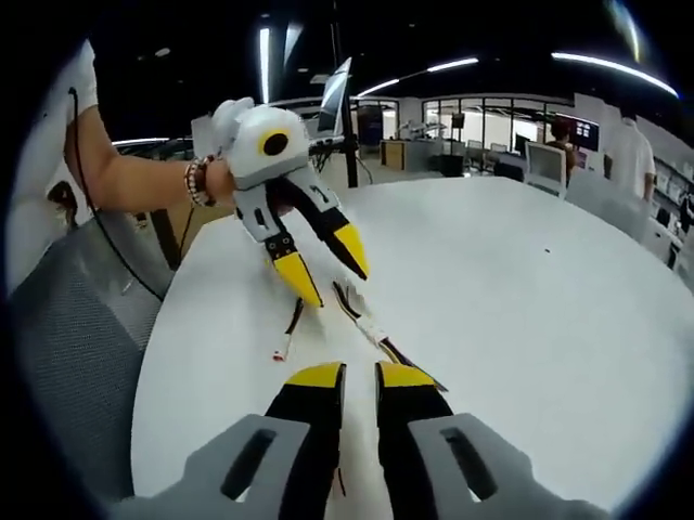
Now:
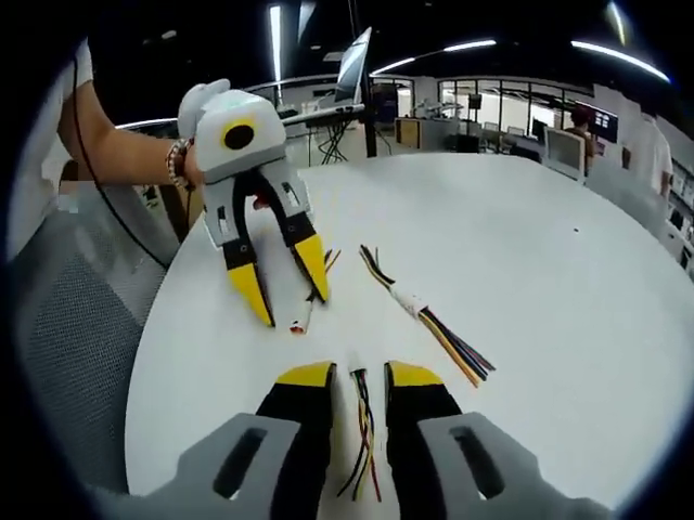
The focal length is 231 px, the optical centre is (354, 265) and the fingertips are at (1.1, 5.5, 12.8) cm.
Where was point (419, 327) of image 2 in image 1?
[380, 355]
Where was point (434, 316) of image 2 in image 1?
[392, 346]
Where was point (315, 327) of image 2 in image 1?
[293, 355]
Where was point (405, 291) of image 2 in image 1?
[369, 324]
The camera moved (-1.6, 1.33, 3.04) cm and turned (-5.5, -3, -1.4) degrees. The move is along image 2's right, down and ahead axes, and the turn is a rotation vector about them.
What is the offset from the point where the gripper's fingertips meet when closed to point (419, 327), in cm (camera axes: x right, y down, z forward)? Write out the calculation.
Same point in image 1: (380, 355)
Lens distortion: small
With the camera's turn undone = (380, 355) rotated by (5.5, 3, 1.4) degrees = (389, 332)
Parallax in x = 389 − 419 = -30 px
Pixels from centre = 389 − 354 = 35 px
Depth = (focal length × move right − pixels from centre × move ahead) / parallax = (231 × (-1.6) − 35 × 3.04) / (-30) = (-369.6 − 106.4) / (-30) = -476 / (-30) = 15.9 cm
Right of the camera ≈ 4.7 cm
Down from the camera ≈ 4.6 cm
Offset = (right, down, depth) − fingertips = (4.7, 4.6, 15.9) − (1.1, 5.5, 12.8) = (3.6, -0.9, 3.1) cm
Is that point where the fingertips would close? no
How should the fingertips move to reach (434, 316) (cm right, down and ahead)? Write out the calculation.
Same point in image 1: (392, 346)
Lens distortion: too large to triangulate
Depth ≈ 14.9 cm
Right of the camera ≈ 5.5 cm
Down from the camera ≈ 3.6 cm
Offset = (right, down, depth) − fingertips = (5.5, 3.6, 14.9) − (1.1, 5.5, 12.8) = (4.4, -1.9, 2.1) cm
Is that point where the fingertips would close? no
